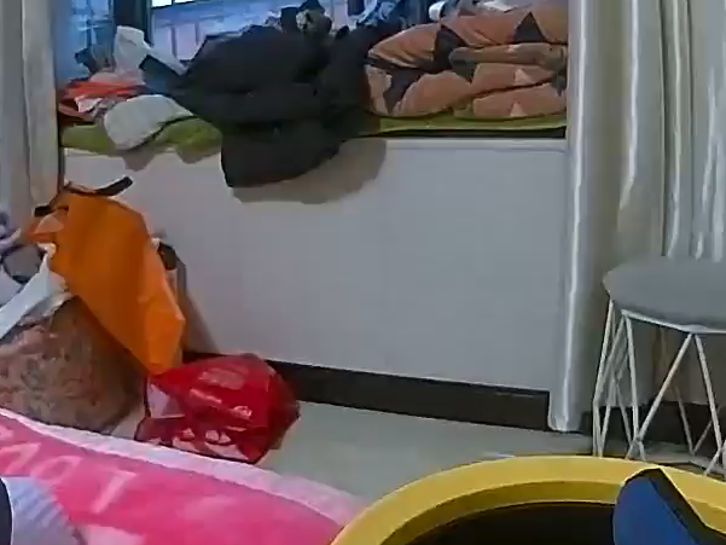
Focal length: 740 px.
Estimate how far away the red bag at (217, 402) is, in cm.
172.5
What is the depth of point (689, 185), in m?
1.273
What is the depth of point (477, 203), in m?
1.551
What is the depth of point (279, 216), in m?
1.774
